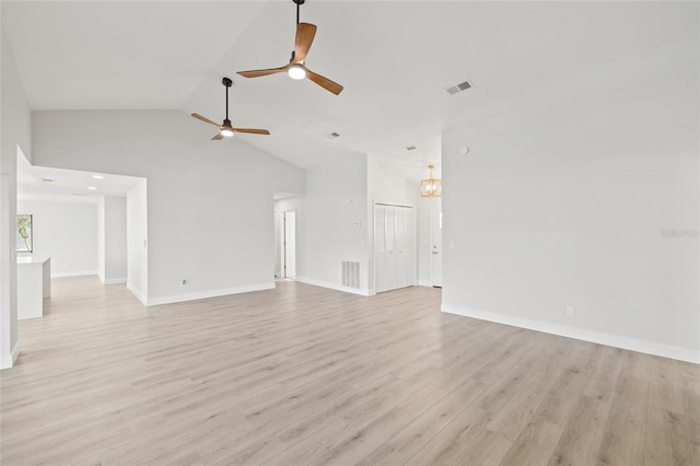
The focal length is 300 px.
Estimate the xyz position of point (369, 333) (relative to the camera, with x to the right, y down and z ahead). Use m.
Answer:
(0.28, 1.44, 4.26)

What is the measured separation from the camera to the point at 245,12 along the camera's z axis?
11.0ft

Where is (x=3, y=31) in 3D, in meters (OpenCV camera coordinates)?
(-3.42, -1.99, 2.93)

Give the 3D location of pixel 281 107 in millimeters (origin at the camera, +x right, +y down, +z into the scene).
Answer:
(-1248, -2286, 5402)

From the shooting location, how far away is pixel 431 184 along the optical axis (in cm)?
660

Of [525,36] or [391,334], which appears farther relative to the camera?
[391,334]

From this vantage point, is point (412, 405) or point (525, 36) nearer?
point (412, 405)

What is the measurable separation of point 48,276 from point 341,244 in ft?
22.4

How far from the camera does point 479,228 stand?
4.97m

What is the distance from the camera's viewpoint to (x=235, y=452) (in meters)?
1.94

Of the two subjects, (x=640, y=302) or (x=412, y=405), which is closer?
(x=412, y=405)

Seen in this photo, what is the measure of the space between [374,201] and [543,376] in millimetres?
4715

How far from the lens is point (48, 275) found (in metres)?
6.88

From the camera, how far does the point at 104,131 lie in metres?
5.43

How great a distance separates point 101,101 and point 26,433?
4950 mm

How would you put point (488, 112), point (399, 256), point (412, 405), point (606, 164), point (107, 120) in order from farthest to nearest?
1. point (399, 256)
2. point (107, 120)
3. point (488, 112)
4. point (606, 164)
5. point (412, 405)

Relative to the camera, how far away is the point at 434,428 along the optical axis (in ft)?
7.14

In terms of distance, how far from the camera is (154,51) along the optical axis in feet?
12.2

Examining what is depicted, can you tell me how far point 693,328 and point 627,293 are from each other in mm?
622

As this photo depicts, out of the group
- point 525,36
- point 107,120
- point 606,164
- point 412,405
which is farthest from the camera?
point 107,120

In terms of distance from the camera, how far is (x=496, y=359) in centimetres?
338

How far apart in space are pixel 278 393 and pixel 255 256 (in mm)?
5097

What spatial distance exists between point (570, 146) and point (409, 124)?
2359 mm
